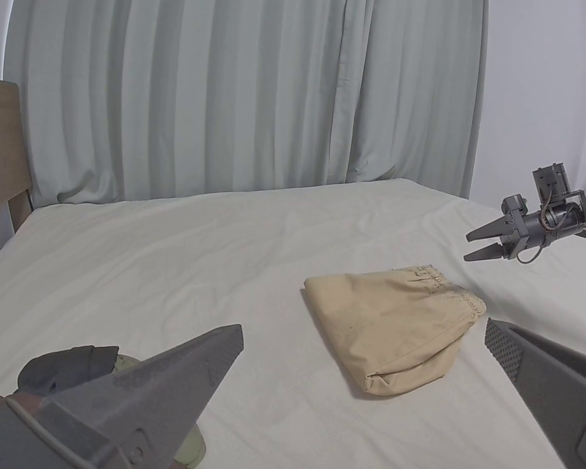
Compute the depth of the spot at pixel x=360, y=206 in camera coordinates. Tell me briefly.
Approximately 40.8 inches.
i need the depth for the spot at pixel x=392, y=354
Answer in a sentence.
The depth is 12.4 inches.
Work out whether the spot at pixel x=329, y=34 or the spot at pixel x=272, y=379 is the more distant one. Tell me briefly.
The spot at pixel x=329, y=34, I'd say.
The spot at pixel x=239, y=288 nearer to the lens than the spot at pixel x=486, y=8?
yes
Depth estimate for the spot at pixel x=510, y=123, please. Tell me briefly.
Depth: 57.4 inches.
